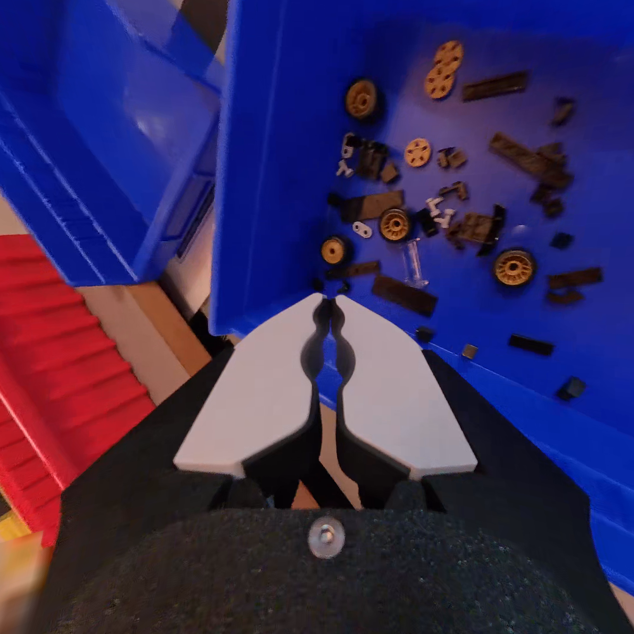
What's the camera's distance to the blue bin at (266, 151)? In centimeters, please. 17.4 centimetres.
In this image, is the point at (379, 375) over 10 centimetres away from the camera? Nope.
How far back from the lens is the red bin at (20, 352)? In centimeters, please. 30.5 centimetres.
Which is at a greater distance from the camera, the point at (601, 161) or the point at (100, 48)? The point at (100, 48).
need distance the blue bin at (266, 151) to the red bin at (20, 352)
In centimeters, please. 30.6 centimetres.
